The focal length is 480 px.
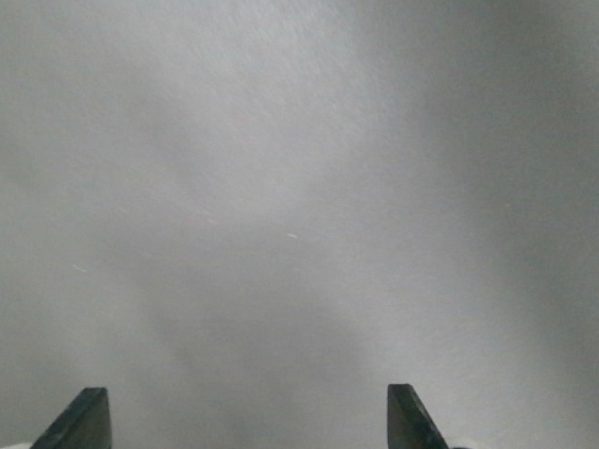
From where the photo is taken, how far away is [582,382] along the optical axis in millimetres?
311

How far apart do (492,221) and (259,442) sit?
0.21 meters

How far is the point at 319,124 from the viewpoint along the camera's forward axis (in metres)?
0.28

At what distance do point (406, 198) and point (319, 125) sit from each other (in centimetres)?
6.8

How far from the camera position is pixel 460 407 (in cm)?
31.1

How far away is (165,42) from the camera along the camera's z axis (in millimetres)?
274

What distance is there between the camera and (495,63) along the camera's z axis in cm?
28.3

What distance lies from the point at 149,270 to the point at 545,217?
0.807 feet

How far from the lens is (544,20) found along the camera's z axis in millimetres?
280

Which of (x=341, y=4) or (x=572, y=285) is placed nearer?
(x=341, y=4)

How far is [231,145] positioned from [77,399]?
17.9 cm

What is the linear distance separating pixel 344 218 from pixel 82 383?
0.20 meters

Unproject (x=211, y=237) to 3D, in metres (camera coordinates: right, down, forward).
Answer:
(-0.054, 0.008, 0.290)

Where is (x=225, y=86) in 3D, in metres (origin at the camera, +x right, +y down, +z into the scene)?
(-0.044, -0.081, 0.279)

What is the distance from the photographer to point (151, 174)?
28.4 centimetres

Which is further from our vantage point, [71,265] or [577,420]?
[577,420]

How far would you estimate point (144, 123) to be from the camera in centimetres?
27.9

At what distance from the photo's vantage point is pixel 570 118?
0.29m

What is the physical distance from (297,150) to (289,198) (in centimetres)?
2.9

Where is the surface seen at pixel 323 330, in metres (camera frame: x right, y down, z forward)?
(0.015, 0.067, 0.300)

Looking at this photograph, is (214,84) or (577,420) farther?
(577,420)
